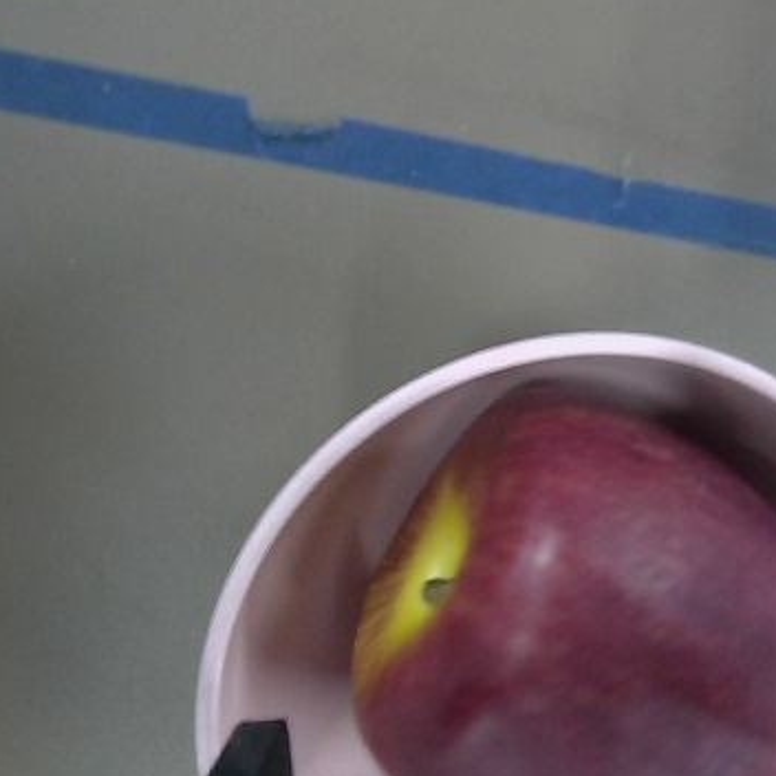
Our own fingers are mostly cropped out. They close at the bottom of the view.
From the fingertips, how would one move along the gripper's axes to arrive at the apple near (591,664)?
-> 0.1 centimetres left, 1.4 centimetres up, 0.0 centimetres back.
